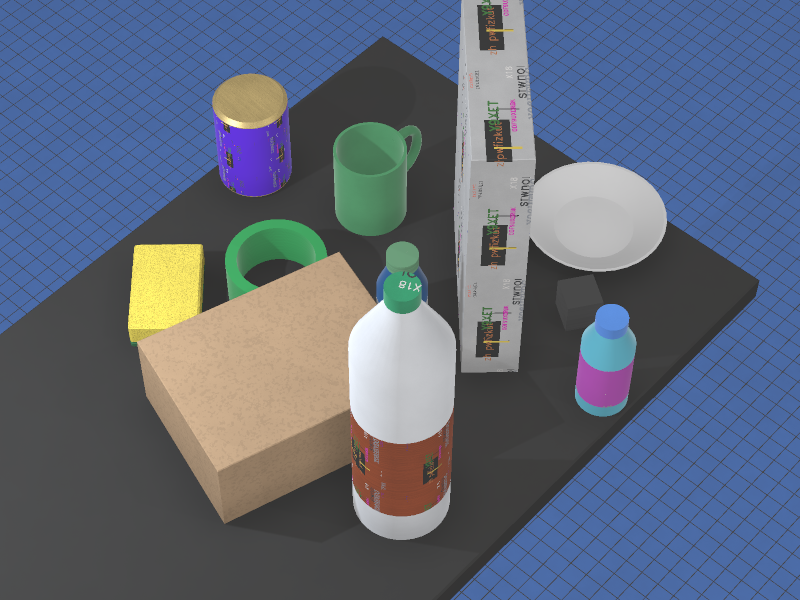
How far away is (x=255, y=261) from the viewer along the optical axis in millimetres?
1953

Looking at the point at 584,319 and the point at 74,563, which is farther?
the point at 584,319

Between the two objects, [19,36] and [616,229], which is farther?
[19,36]

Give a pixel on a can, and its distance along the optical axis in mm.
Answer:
(252, 134), 1933 mm

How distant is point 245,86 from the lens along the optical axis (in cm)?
195.5

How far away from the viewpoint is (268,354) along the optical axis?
5.853 ft

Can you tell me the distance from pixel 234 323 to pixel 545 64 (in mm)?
1727

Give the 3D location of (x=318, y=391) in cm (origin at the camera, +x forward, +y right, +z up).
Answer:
(175.9, -7.2, -8.1)

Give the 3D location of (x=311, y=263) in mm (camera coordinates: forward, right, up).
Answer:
(1940, -87, 36)

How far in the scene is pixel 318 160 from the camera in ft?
6.702

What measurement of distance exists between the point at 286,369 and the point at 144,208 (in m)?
1.502

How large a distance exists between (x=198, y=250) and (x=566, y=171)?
382 millimetres

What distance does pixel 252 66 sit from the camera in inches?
134.81

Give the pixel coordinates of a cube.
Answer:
(578,301)

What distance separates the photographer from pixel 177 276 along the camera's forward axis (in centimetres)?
191.0

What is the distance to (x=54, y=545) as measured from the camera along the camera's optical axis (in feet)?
5.785

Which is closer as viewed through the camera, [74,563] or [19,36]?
[74,563]

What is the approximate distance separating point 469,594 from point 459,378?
98.1cm

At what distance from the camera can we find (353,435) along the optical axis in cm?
168.6
